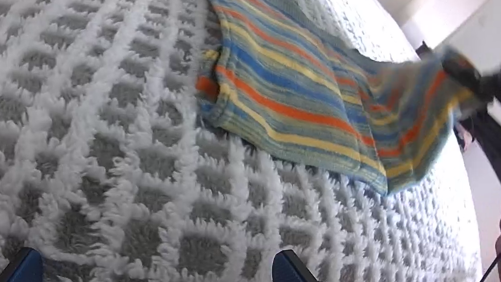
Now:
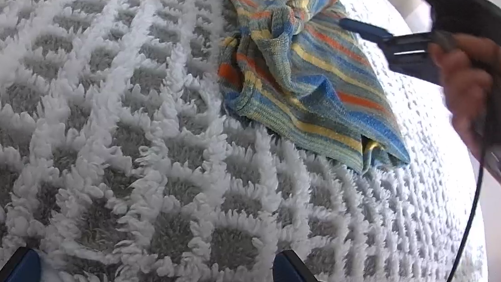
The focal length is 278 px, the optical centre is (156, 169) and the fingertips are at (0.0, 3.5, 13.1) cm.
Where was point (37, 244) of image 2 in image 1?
[19, 243]
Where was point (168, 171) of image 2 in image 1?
[139, 181]
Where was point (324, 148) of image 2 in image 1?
[303, 157]
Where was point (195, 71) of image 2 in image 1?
[172, 85]
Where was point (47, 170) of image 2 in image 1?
[30, 171]
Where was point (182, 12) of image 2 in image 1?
[164, 27]
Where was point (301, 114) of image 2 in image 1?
[277, 125]
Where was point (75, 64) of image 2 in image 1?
[57, 79]
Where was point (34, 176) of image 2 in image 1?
[18, 176]
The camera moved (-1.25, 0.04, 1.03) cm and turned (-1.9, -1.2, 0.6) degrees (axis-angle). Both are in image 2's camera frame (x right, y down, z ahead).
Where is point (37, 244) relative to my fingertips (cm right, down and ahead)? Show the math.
Same point in image 1: (19, 243)
Lens distortion: too large to triangulate
Depth by eye ≈ 12.5 cm
Right of the camera ≈ -5.9 cm
Down from the camera ≈ 3.7 cm
From the fingertips = (right, down, depth) - fingertips = (-5.9, 3.7, 12.5) - (0.0, 3.5, 13.1) = (-5.9, 0.2, -0.6) cm
Is that point where the fingertips would close? no
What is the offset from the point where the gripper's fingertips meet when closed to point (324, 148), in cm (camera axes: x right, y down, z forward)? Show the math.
Same point in image 1: (303, 157)
Lens distortion: too large to triangulate
Depth by eye ≈ 19.9 cm
Right of the camera ≈ 13.9 cm
Down from the camera ≈ -1.7 cm
From the fingertips = (right, down, depth) - fingertips = (13.9, -1.7, 19.9) - (0.0, 3.5, 13.1) = (13.9, -5.2, 6.8) cm
Is that point where the fingertips would close? no
